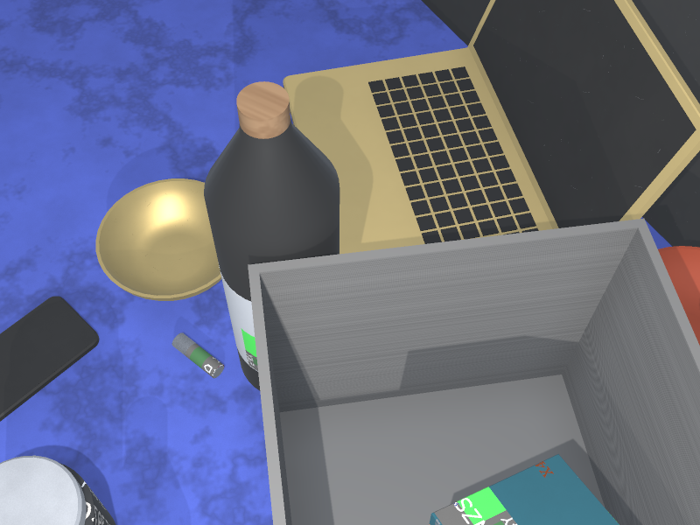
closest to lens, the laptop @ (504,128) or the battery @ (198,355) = battery
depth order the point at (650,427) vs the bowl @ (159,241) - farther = bowl @ (159,241)
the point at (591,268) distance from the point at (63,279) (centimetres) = 47.7
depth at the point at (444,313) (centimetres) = 58.9
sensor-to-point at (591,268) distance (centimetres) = 56.7
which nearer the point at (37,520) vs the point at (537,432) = point at (37,520)
